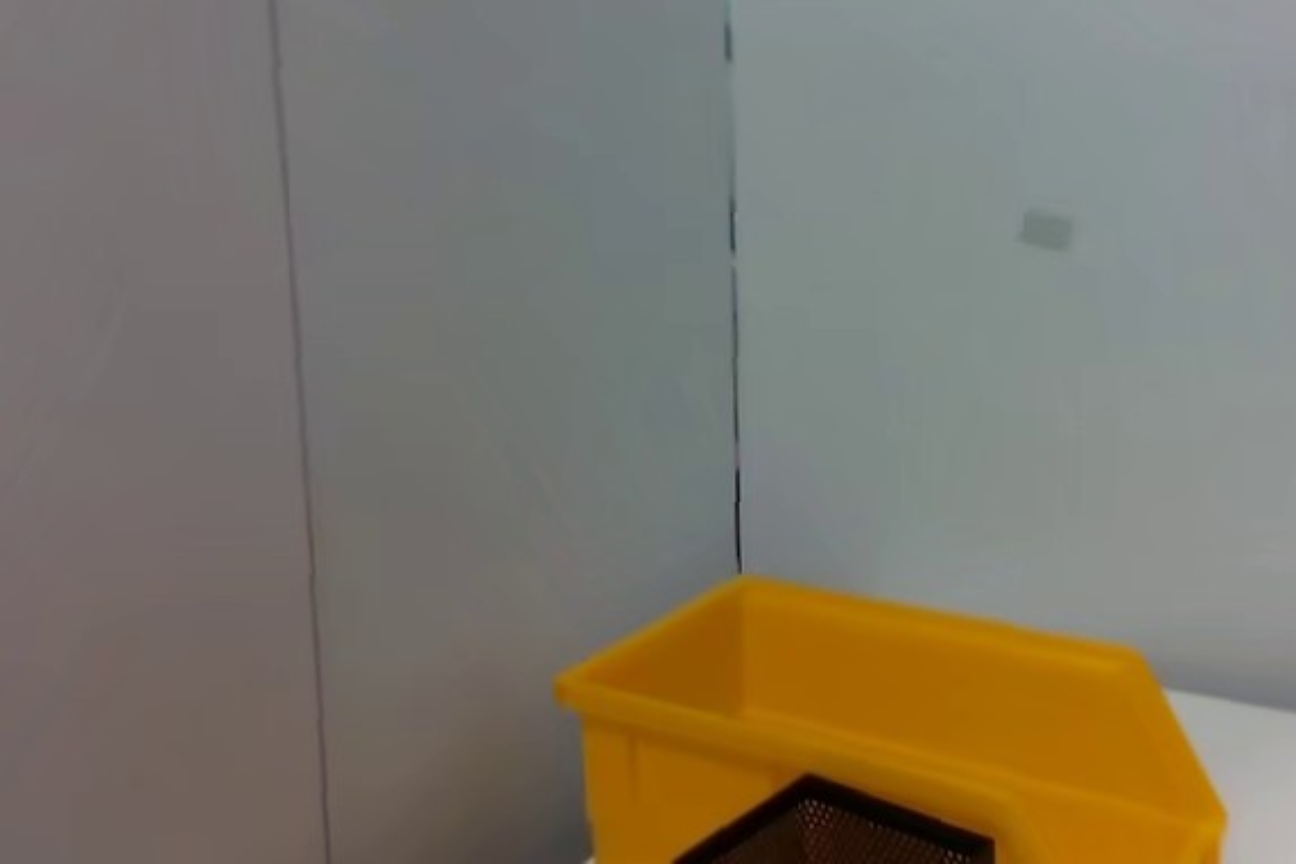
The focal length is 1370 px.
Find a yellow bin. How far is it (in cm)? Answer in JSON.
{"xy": [1037, 740], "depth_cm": 56.3}
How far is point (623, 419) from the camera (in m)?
0.775
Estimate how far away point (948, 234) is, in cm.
85.9
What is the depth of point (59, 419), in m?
0.443
